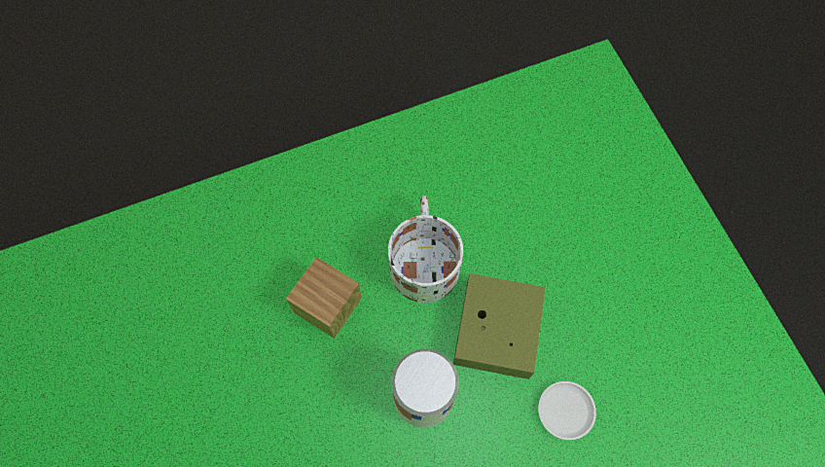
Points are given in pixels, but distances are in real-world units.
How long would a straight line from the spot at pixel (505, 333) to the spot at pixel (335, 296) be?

212 millimetres.

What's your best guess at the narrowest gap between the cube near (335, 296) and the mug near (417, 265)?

45 millimetres.

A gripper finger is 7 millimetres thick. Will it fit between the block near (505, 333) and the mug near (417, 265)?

Yes.

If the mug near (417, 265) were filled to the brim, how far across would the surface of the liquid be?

86 millimetres.

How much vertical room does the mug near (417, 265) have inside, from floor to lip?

70 millimetres.

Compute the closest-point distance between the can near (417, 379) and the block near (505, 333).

18 millimetres.

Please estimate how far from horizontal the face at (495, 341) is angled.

0 deg.

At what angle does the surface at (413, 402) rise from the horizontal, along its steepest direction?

0 deg.

